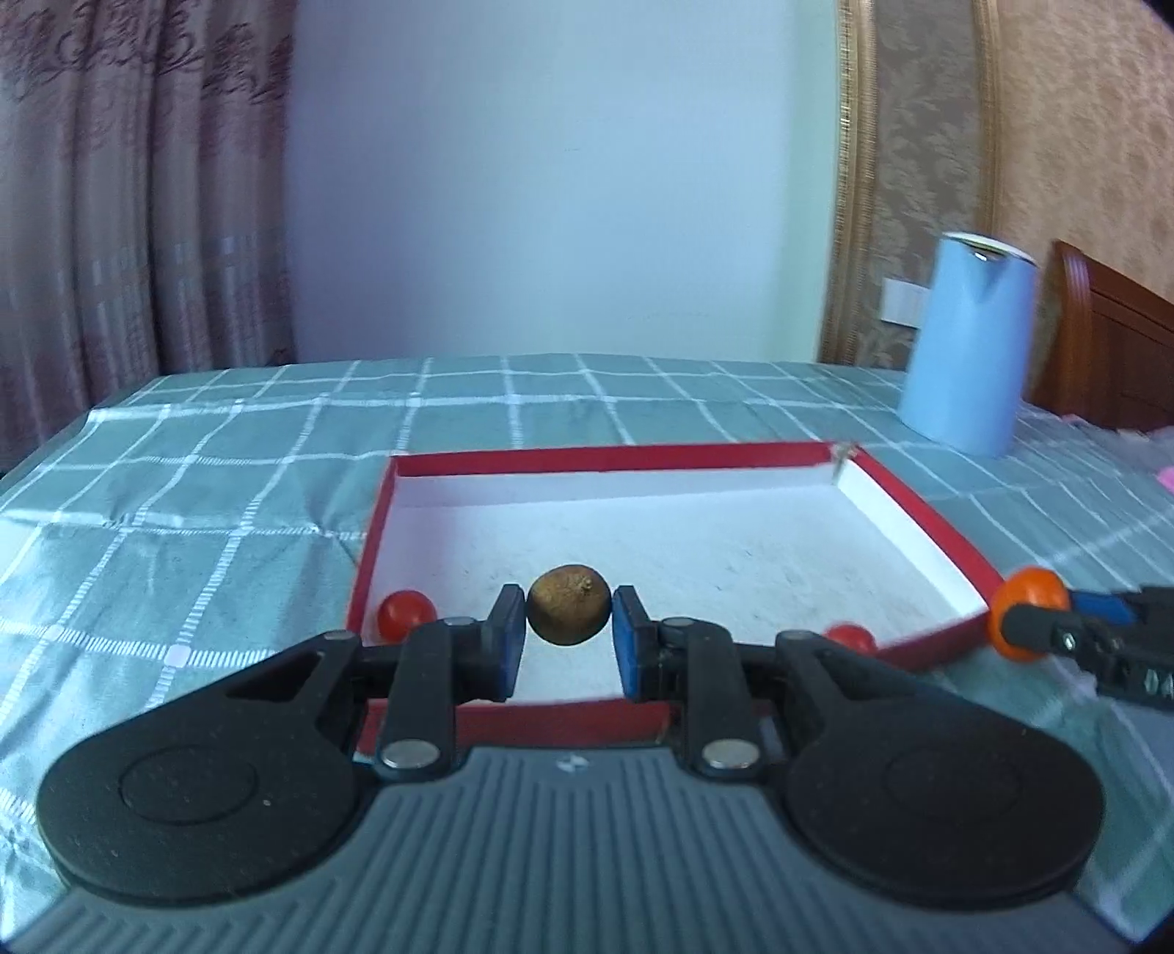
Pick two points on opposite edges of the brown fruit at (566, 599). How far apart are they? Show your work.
Real span ≈ 2.2 cm
Endpoints: (556, 568), (581, 642)
Span in pixels = √((581 − 556)² + (642 − 568)²) = 78 px
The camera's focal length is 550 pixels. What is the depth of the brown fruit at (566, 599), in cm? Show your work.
Depth = focal length × real span ÷ span in pixels = 550 × 2.2 ÷ 78 = 15.5 cm
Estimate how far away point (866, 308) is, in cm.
97.3
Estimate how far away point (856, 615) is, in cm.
25.4
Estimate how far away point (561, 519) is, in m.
0.32
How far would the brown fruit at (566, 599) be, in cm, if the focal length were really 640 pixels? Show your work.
Depth = focal length × real span ÷ span in pixels = 640 × 2.2 ÷ 78 = 18.1 cm
